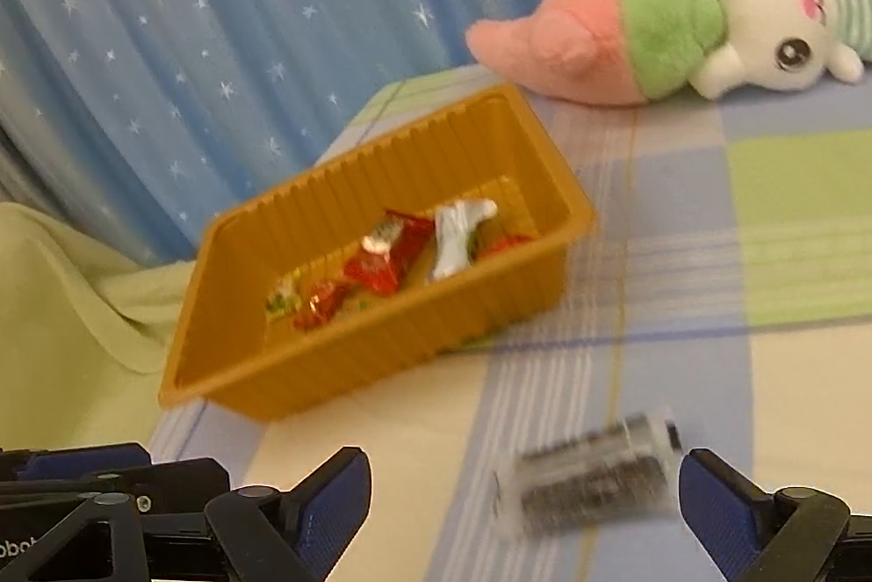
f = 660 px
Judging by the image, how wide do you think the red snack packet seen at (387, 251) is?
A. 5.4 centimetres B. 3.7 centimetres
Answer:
B
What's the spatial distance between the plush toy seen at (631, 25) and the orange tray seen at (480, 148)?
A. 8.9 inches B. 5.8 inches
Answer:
B
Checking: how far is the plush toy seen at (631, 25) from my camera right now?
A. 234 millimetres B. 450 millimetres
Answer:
B
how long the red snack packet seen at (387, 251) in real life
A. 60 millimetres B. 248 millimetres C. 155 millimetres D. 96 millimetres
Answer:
A
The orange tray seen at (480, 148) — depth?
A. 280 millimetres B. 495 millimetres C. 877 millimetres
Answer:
B
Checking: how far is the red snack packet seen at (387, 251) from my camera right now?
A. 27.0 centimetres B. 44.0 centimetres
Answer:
B
